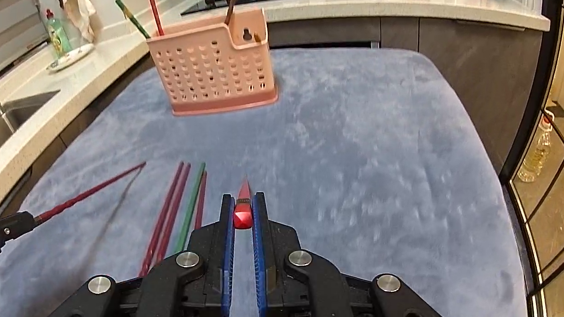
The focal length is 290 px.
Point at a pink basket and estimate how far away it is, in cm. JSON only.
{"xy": [213, 68], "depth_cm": 42.3}
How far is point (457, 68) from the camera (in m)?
0.69
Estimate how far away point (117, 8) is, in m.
0.86
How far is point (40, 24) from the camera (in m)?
0.94
